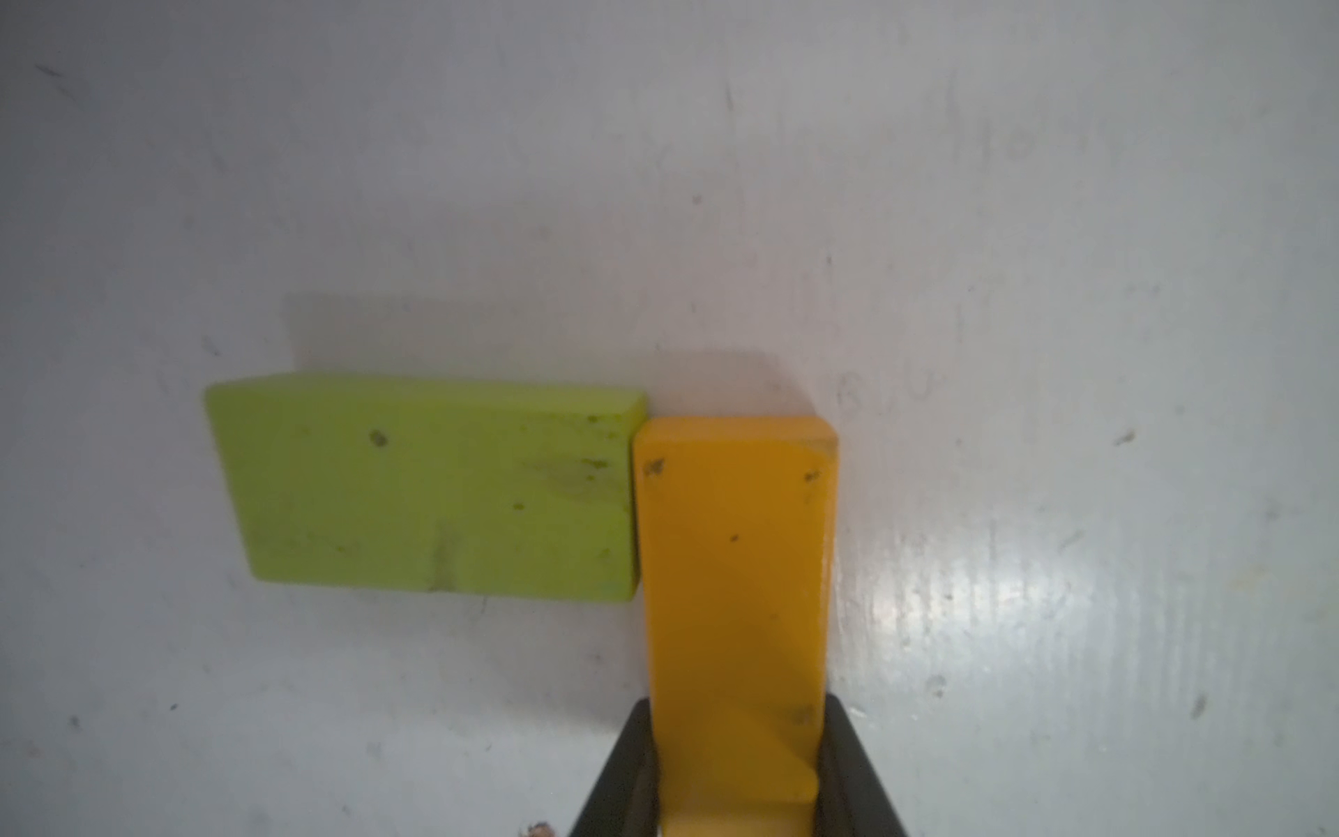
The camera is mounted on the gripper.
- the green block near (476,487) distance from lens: 2.6 inches
